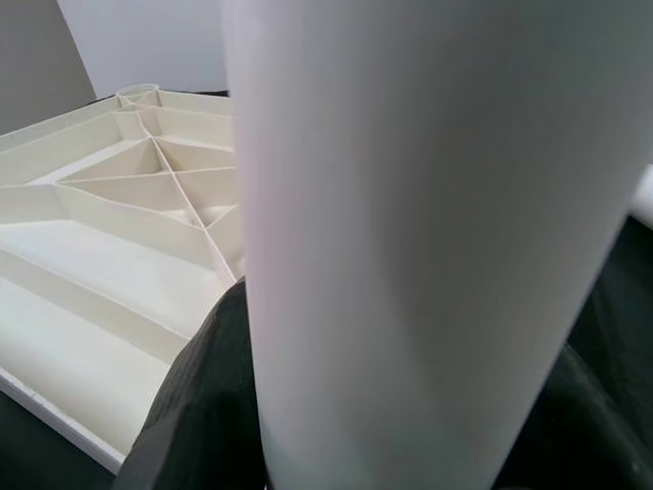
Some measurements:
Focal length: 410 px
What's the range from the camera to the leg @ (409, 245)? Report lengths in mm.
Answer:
45 mm
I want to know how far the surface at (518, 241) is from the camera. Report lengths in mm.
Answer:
47 mm
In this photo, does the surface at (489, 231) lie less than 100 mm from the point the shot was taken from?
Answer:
Yes
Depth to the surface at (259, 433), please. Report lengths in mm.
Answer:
60 mm
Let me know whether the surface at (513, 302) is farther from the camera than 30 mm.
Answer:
Yes
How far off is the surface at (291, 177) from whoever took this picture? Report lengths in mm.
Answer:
47 mm
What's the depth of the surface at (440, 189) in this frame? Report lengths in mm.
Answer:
42 mm
